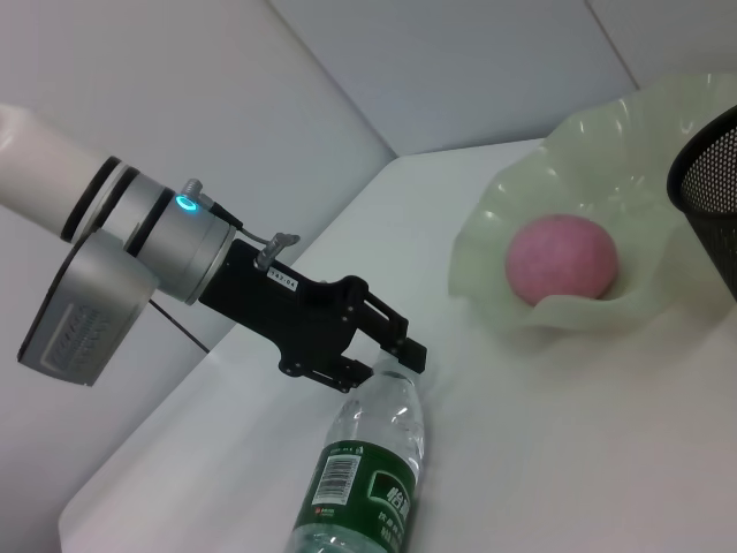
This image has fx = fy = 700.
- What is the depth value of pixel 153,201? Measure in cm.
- Approximately 38.1 centimeters.
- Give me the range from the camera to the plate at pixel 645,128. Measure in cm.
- 48.0 centimeters.
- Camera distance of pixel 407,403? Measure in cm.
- Close to 43.9 centimeters.
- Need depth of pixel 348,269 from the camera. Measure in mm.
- 750 millimeters or so.
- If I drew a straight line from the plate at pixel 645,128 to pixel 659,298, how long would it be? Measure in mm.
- It comes to 158 millimeters.
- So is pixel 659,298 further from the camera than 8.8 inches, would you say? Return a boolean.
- true
